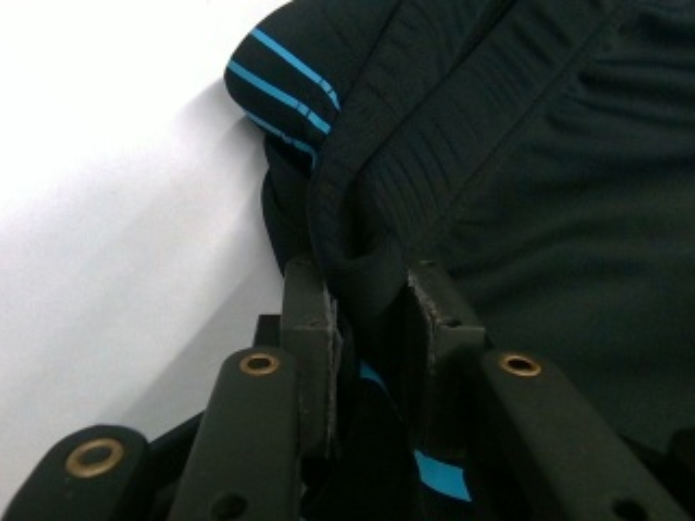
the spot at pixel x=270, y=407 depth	6.0 centimeters
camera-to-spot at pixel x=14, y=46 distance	12.7 centimeters
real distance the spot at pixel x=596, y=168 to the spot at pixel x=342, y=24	8.2 centimeters
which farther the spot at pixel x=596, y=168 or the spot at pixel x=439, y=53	The spot at pixel x=596, y=168
